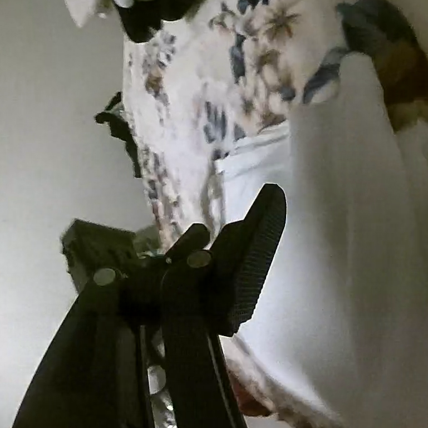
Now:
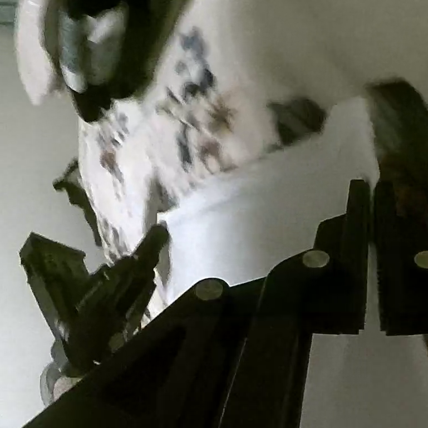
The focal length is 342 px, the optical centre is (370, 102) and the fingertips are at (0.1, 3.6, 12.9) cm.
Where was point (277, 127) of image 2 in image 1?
[344, 30]
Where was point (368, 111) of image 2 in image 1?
out of view
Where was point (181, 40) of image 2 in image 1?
out of view
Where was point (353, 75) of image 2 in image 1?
out of view
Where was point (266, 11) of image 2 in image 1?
out of view
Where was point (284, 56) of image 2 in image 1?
out of view
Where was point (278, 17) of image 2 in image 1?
out of view
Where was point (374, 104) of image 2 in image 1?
out of view
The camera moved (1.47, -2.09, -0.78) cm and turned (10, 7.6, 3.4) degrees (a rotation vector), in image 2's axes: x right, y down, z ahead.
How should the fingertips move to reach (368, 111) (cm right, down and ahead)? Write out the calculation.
In image 1: out of view, so can't triangulate
Depth: about 16.3 cm
Right of the camera = (x - centre x) * depth / focal length = (368 - 370) * 16.3 / 342 = -0.1 cm
Down from the camera = (y - centre y) * depth / focal length = (111 - 102) * 16.3 / 342 = 0.4 cm
Offset = (right, down, depth) - fingertips = (-0.1, 0.4, 16.3) - (0.1, 3.6, 12.9) = (-0.2, -3.2, 3.4) cm
Is that point where the fingertips would close? no
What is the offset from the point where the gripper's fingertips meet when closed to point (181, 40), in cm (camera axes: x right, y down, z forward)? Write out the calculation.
In image 1: out of view, so can't triangulate
Depth: about 28.0 cm
Right of the camera: about -17.6 cm
Down from the camera: about -5.8 cm
Offset = (right, down, depth) - fingertips = (-17.6, -5.8, 28.0) - (0.1, 3.6, 12.9) = (-17.7, -9.4, 15.1) cm
Is that point where the fingertips would close? no
